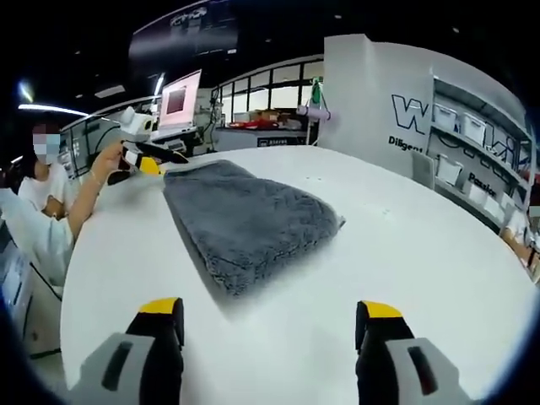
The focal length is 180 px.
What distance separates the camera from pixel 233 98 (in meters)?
4.460

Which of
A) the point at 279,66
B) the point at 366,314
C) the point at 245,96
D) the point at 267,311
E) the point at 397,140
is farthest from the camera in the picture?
the point at 245,96

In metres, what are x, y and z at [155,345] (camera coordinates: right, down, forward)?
(-0.054, 0.061, 0.053)

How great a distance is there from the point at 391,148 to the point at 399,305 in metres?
2.456

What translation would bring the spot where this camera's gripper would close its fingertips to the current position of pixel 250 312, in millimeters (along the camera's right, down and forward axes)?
(-31, 36, 22)

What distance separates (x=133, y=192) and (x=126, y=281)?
13.05 inches

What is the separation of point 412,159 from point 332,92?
173.8 cm

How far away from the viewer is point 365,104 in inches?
72.24

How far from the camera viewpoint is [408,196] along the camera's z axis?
44.2 cm

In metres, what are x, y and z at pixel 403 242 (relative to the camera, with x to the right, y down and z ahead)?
(0.234, 0.047, 0.244)

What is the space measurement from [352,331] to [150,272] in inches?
9.24

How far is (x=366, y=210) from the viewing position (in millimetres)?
337

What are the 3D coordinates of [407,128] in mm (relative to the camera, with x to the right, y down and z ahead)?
(1766, -1133, 1563)

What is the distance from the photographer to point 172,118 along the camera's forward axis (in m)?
0.594

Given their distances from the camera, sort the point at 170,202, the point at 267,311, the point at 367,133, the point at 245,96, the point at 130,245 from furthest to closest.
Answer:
1. the point at 245,96
2. the point at 367,133
3. the point at 170,202
4. the point at 130,245
5. the point at 267,311

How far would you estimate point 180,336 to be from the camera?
69mm

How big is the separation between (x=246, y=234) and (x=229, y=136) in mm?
2654

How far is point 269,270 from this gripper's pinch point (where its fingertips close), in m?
0.042

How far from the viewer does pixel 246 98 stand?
4060 mm

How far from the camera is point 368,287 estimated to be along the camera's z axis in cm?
17.4

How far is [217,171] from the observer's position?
1.228ft

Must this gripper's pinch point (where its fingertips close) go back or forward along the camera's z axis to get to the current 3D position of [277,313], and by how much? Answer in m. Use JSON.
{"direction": "forward", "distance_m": 0.023}

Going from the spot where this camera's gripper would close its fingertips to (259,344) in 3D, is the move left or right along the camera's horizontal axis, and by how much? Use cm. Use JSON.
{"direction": "left", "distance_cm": 2.1}

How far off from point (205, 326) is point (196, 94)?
0.698m

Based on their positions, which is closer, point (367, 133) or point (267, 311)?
point (267, 311)

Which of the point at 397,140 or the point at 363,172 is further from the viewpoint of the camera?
the point at 397,140

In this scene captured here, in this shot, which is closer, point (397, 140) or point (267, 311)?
point (267, 311)
